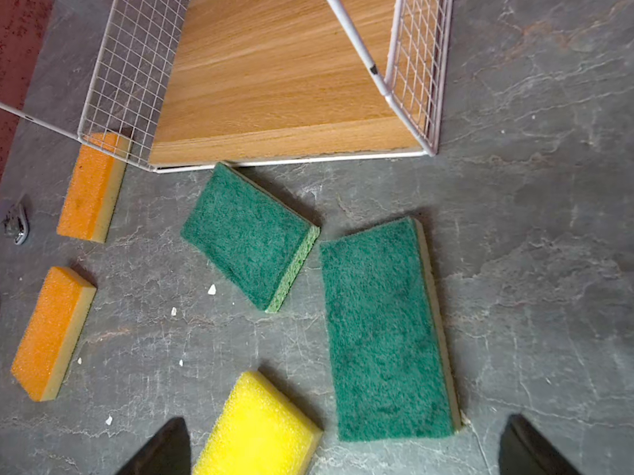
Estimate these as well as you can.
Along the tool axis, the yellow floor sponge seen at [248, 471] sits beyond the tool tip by 97 millimeters.
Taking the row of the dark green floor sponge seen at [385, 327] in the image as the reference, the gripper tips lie below it.
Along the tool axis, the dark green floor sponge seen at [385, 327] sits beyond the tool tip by 120 millimeters.
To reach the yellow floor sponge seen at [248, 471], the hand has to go left.
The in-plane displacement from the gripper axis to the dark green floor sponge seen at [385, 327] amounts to 30 millimeters to the right and 71 millimeters down.
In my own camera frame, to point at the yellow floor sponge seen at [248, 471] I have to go down.
